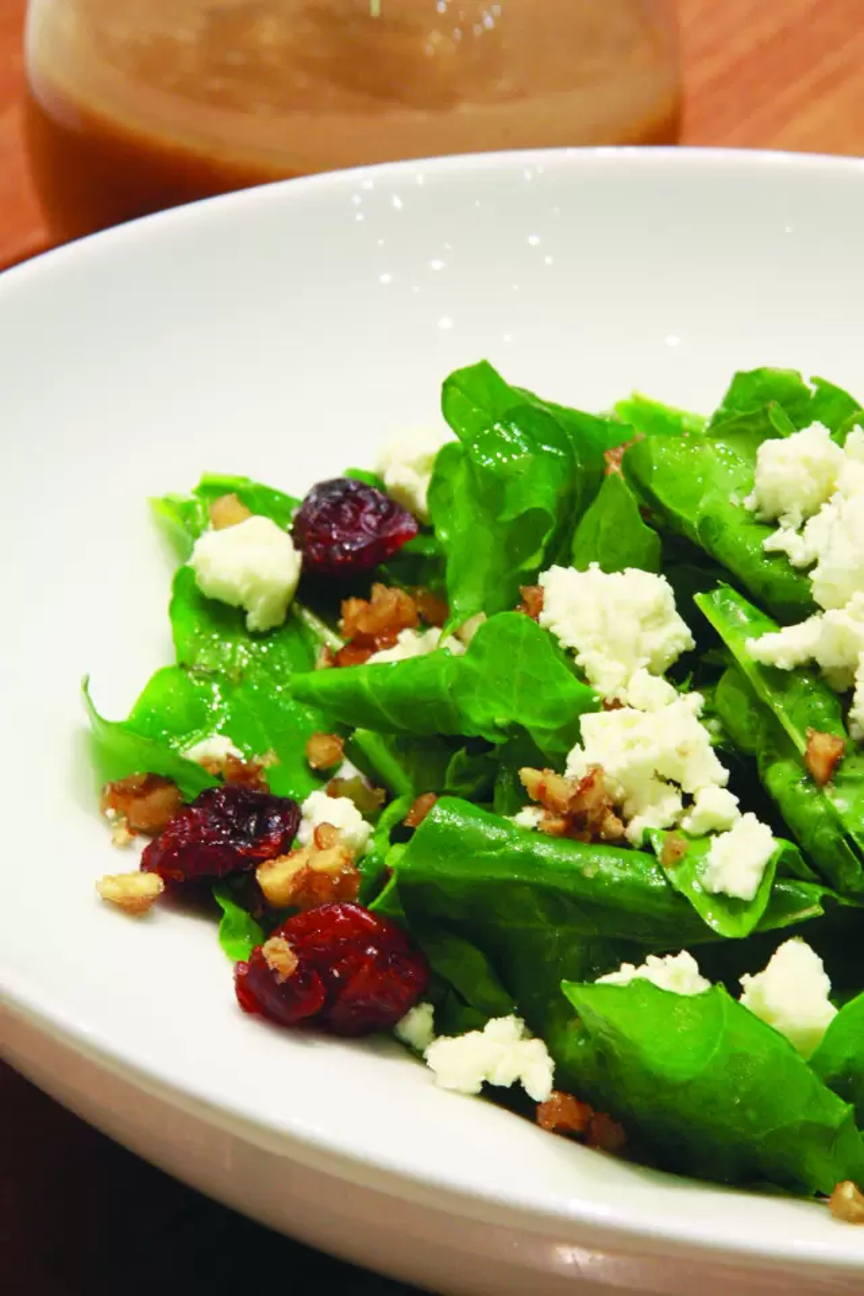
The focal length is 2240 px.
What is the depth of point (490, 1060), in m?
0.21
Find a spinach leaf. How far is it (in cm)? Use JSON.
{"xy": [465, 690], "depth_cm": 23.7}
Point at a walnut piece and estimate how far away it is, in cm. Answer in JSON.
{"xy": [574, 805], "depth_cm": 22.3}
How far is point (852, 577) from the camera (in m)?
0.23
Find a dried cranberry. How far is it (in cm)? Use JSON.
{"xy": [334, 972], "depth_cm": 21.6}
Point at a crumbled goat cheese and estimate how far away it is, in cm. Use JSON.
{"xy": [650, 760], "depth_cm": 22.2}
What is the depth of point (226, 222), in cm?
29.8
